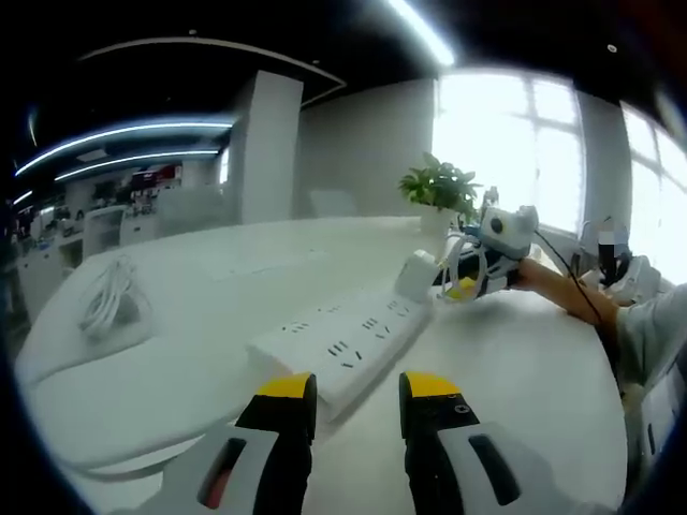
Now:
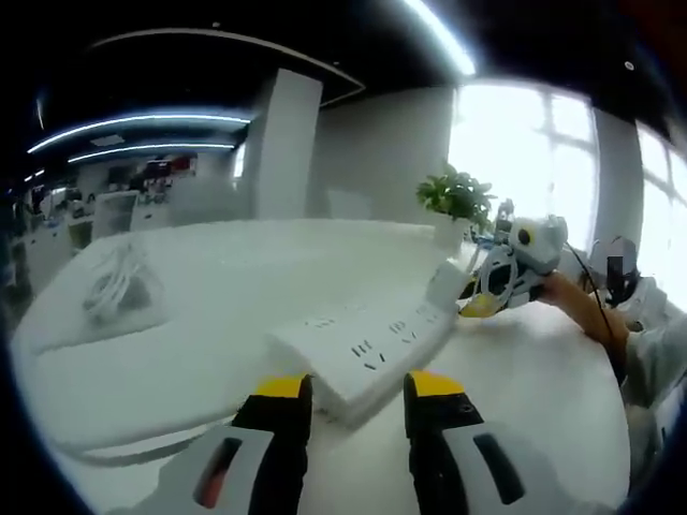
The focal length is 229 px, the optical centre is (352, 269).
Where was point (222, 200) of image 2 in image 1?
[209, 206]
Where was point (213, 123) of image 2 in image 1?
[195, 130]
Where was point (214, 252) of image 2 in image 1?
[201, 261]
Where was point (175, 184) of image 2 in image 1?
[161, 193]
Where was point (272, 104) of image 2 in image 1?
[253, 107]
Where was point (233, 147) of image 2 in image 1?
[217, 152]
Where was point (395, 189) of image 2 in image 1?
[380, 184]
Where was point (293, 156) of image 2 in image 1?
[277, 157]
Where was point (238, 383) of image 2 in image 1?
[225, 392]
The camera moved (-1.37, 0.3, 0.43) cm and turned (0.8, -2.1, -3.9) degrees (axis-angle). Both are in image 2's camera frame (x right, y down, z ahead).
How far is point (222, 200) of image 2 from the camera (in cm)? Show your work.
In image 1: (209, 206)
Lens distortion: too large to triangulate
Estimated depth ~ 92.7 cm
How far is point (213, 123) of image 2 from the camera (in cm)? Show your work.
In image 1: (195, 130)
Lens distortion: too large to triangulate
Estimated depth ~ 312.7 cm
